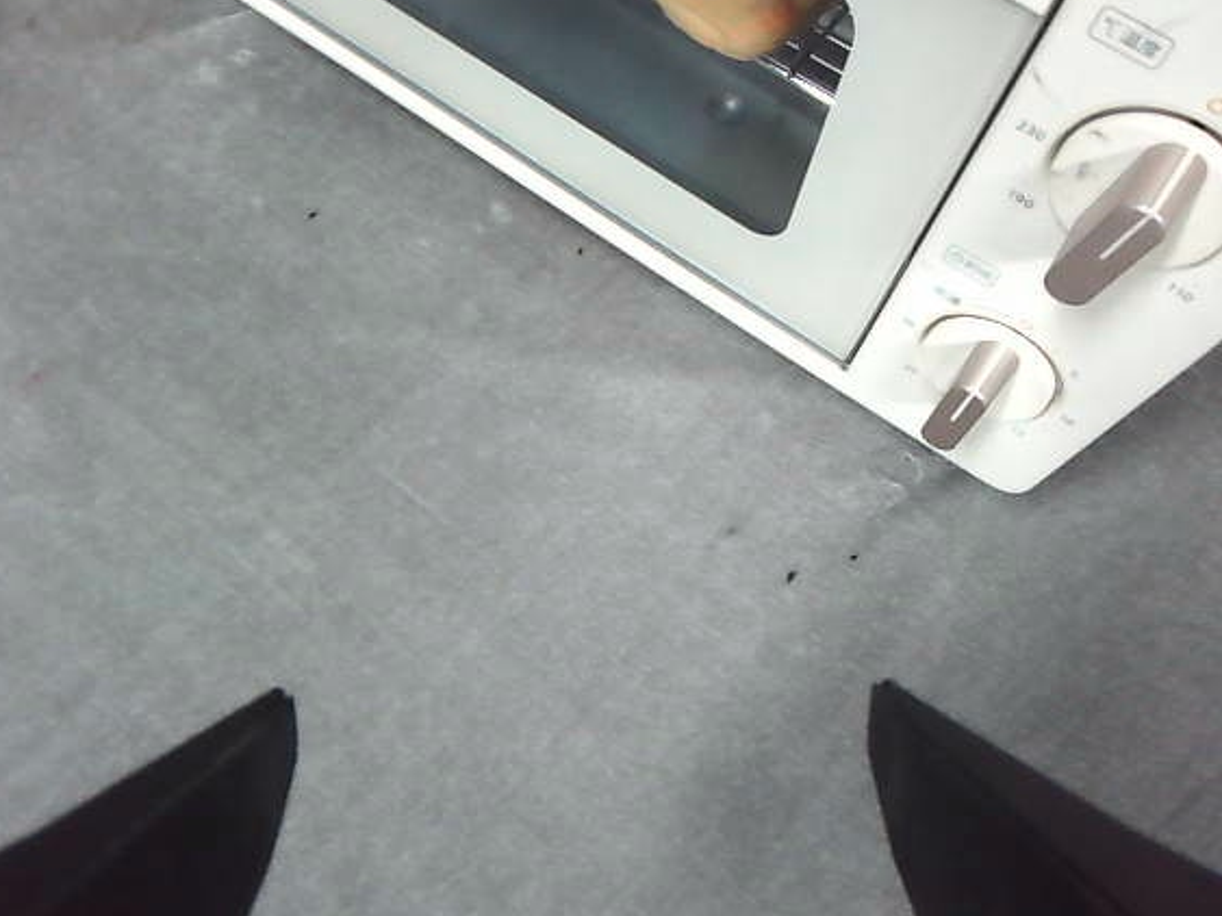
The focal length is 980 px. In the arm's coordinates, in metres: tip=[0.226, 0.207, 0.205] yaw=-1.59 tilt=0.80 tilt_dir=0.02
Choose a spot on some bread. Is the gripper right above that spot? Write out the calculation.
Bread: at (734, 1)
Where the gripper would land: (601, 841)
Offset right in the image ≈ 0.036 m
Offset up in the image ≈ 0.196 m
Image right, in the arm's axes = (cos(yaw), sin(yaw)) = (cos(-1.59), sin(-1.59)) = (-0.019, -1.000)
Image up, in the arm's axes = (-sin(yaw), cos(yaw)) = (1.000, -0.019)
Move = offset right × image right + offset up × image up = 0.036 × (-0.019, -1.000) + 0.196 × (1.000, -0.019) = (0.195, -0.040) m
New position = tip + move = (0.226, 0.207) + (0.195, -0.040) = (0.421, 0.167) m
Distance to move = √(0.195² + (-0.040)²) = 0.199 m
Lined up (within 0.02 m)? 0.199 ≥ 0.02, so no
